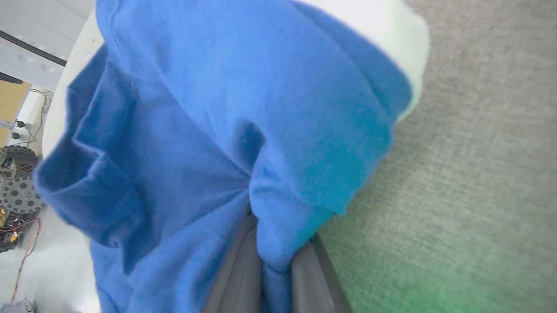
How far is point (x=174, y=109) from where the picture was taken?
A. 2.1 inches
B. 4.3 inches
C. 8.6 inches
B. 4.3 inches
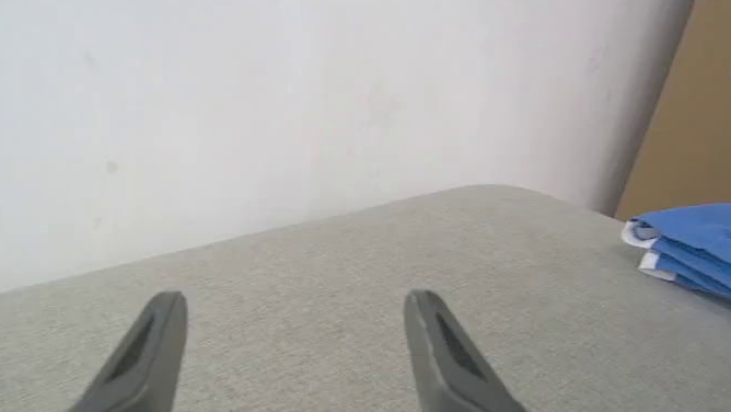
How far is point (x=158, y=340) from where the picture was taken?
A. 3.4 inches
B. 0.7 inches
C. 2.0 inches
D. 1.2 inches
A. 3.4 inches
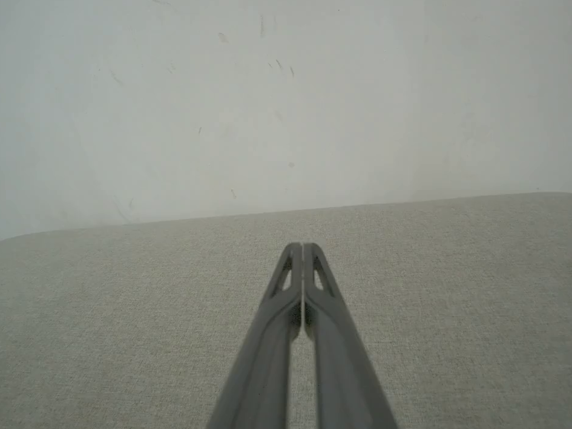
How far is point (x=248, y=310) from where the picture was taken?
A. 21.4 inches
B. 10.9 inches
B. 10.9 inches
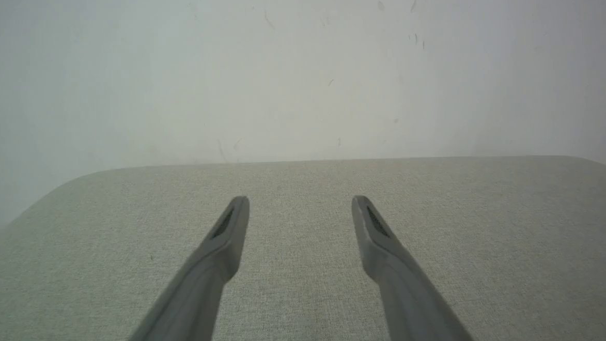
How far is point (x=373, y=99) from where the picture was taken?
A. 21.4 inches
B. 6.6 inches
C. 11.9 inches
A. 21.4 inches
